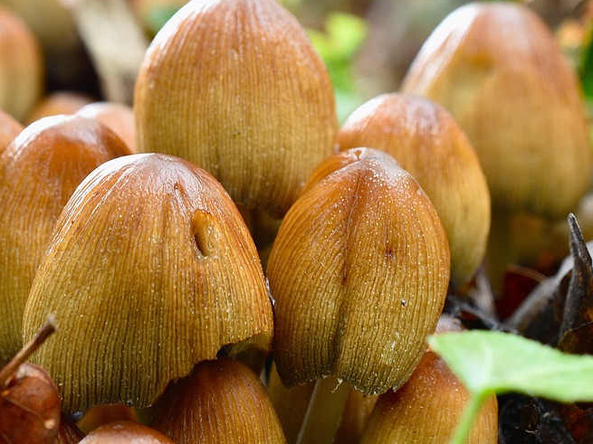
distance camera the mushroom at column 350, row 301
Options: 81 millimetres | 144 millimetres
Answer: 144 millimetres
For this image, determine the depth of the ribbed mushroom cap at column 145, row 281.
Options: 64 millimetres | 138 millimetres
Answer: 138 millimetres
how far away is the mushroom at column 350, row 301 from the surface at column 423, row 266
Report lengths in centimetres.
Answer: 0.9 centimetres
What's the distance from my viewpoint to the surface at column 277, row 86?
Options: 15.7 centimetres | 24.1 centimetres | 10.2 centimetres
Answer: 15.7 centimetres
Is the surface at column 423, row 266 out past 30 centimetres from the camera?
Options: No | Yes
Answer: No
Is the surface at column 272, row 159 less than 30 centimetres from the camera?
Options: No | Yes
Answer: Yes
